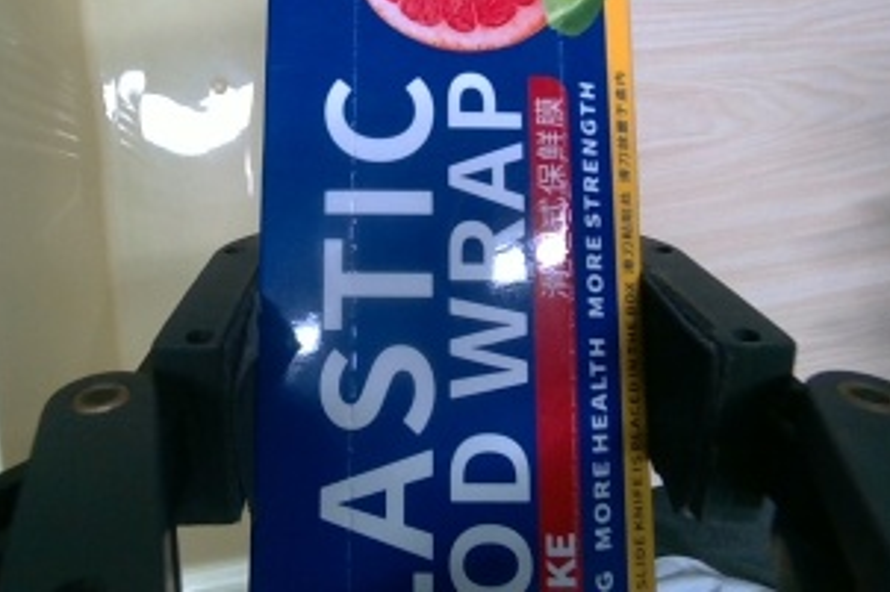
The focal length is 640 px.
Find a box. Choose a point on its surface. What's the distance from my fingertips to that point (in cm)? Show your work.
Where the fingertips would meet: pixel (432, 281), depth: about 11.4 cm
Box: pixel (437, 254), depth: about 8.6 cm
Ahead = object depth - fingertip depth = 8.6 - 11.4 = -2.8 cm
Right of the fingertips: about -0.2 cm
Down from the fingertips: about -0.5 cm
Total distance = sqrt(ahead^2 + right^2 + down^2) = sqrt((-2.8)^2 + (-0.2)^2 + (-0.5)^2) = 2.9 cm
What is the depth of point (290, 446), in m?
0.081
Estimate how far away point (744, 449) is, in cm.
7.4
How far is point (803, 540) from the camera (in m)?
0.065
